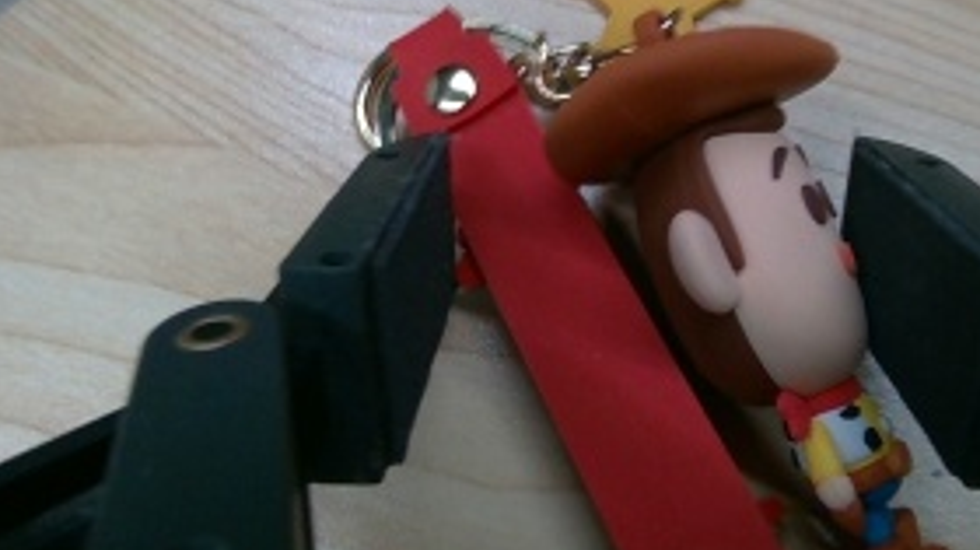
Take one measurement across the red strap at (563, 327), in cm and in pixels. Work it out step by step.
Actual span ≈ 1.5 cm
Opposite edges: (522, 350), (630, 291)
Apparent span = √((630 - 522)² + (350 - 291)²) = 123 px
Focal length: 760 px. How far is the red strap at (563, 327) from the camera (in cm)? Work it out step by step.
Distance from the camera = focal length · actual span / apparent span = 760 · 1.5 / 123 = 9.3 cm
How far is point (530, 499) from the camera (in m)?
0.098
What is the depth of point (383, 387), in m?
0.067
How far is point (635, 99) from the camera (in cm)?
8.6
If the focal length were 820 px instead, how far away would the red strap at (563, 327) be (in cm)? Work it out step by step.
Distance from the camera = focal length · actual span / apparent span = 820 · 1.5 / 123 = 10.0 cm
